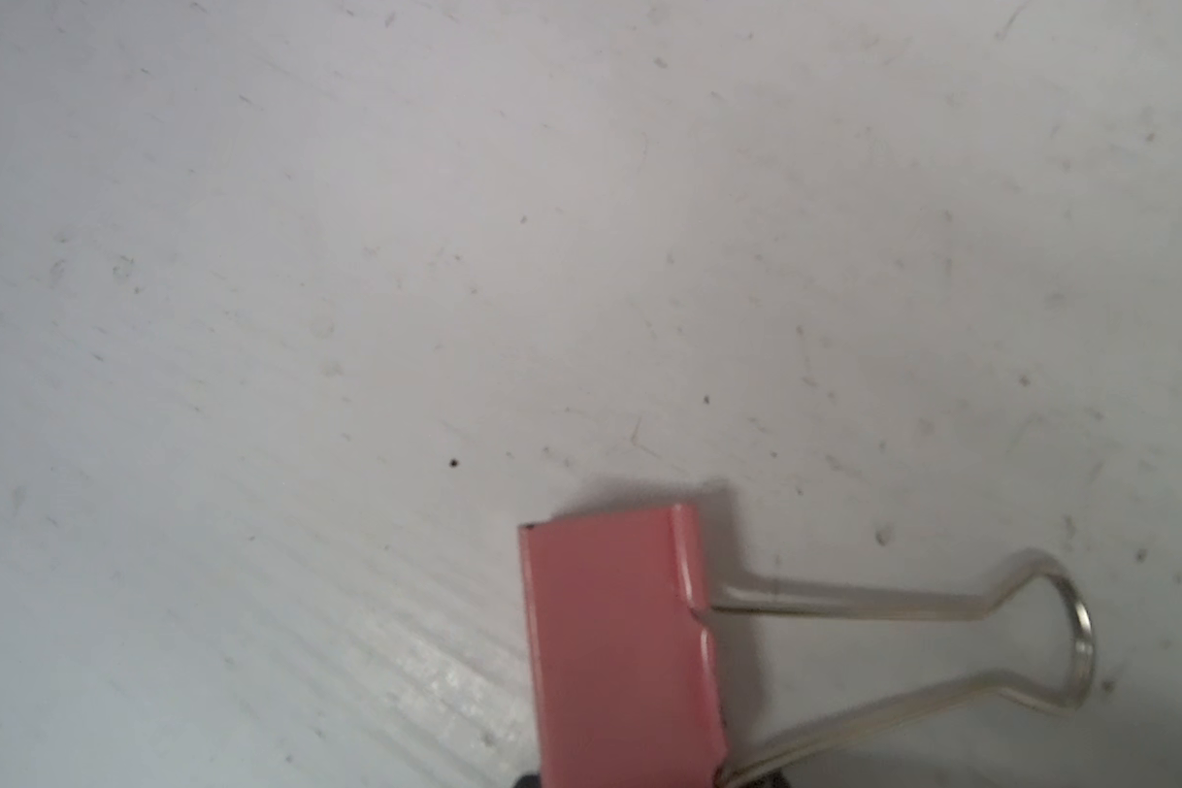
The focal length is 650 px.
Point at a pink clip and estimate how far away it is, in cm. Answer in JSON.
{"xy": [631, 734], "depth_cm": 8.8}
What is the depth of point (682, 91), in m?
0.113
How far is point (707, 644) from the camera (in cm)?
9.1
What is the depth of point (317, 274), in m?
0.114
